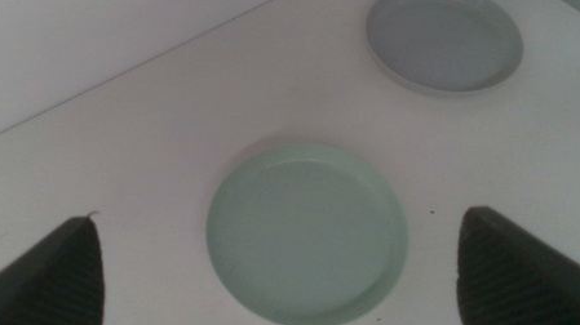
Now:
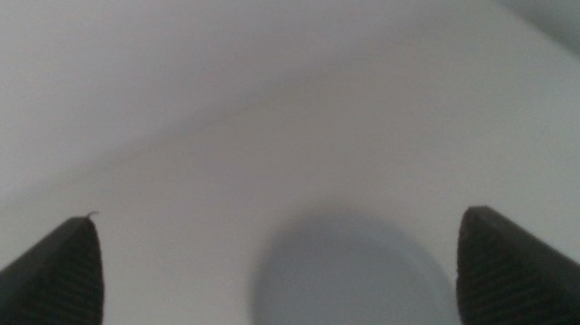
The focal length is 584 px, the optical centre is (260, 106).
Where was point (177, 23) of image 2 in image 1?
out of view
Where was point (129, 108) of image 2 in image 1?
[83, 60]
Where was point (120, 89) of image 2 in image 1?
[71, 41]
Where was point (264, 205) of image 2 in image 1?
[226, 149]
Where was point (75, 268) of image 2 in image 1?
on the gripper
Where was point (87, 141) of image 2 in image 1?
[42, 96]
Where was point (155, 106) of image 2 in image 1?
[110, 56]
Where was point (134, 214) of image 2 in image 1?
[97, 167]
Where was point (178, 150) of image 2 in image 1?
[137, 99]
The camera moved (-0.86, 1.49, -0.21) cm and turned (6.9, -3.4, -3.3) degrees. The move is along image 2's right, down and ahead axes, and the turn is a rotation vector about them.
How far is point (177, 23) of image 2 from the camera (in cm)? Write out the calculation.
Same point in image 1: out of view, so can't triangulate
Depth by eye ≈ 63.6 cm
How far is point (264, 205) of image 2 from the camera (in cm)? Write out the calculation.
Same point in image 1: (226, 149)
Lens distortion: small
With the camera's turn undone = (226, 149) rotated by (-6.9, 3.4, 3.3) degrees = (256, 219)
Shift in y = 219 - 205 = 14 px
Pixels from centre = 219 - 106 = 113 px
Depth = (focal length * move down - pixels from centre * move ahead) / shift = (584 * 1.49 - 113 * (-0.21)) / 14 = (870.16 - (-23.73)) / 14 = 893.89 / 14 = 63.8 cm
